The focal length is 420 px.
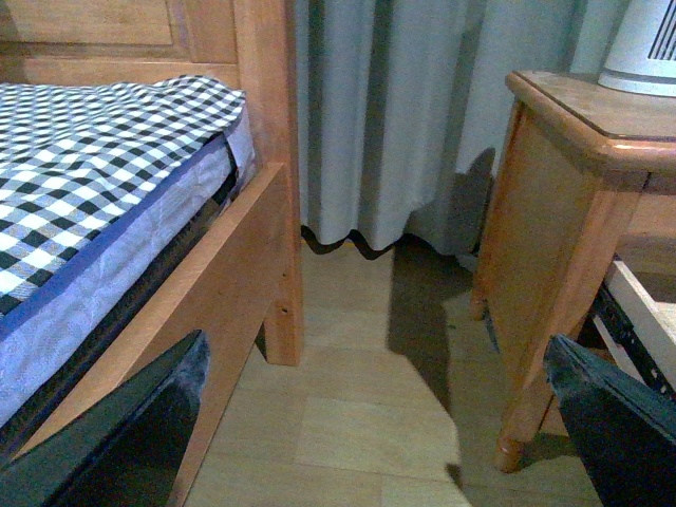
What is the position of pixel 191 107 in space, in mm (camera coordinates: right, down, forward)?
(-146, -152, 418)

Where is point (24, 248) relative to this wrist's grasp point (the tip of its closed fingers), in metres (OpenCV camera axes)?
(-0.168, -0.027, 0.111)

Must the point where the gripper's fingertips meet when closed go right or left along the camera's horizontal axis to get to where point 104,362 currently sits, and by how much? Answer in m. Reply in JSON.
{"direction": "left", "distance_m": 0.147}

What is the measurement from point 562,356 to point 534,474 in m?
0.626

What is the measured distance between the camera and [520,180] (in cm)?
62.0

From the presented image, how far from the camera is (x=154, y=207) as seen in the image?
31.0cm

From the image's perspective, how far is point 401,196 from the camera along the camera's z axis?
3.321ft

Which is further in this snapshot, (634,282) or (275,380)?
(275,380)

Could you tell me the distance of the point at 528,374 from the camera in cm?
49.8

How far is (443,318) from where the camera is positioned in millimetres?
897

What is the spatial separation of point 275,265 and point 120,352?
27.9 centimetres

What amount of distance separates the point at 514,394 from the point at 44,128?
0.580m

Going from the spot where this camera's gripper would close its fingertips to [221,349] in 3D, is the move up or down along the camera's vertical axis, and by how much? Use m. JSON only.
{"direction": "down", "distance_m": 0.057}

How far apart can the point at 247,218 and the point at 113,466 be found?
0.369 m

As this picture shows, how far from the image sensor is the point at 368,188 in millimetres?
1010

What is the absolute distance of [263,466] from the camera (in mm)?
610

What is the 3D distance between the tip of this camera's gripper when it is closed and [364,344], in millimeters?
739

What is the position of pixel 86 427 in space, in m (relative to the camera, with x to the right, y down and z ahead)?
(-0.041, 0.027, 0.068)

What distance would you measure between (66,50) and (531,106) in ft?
1.979

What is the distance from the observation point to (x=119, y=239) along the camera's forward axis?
10.70 inches

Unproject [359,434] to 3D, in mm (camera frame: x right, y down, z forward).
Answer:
(34, 272, 654)

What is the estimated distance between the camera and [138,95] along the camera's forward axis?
1.428 feet

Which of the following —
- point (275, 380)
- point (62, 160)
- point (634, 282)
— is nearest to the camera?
point (62, 160)

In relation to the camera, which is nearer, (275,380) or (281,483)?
(281,483)

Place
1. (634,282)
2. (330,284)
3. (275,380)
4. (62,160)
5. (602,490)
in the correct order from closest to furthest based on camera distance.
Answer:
(602,490) → (62,160) → (634,282) → (275,380) → (330,284)

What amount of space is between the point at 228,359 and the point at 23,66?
1.648 ft

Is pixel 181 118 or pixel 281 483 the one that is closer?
pixel 181 118
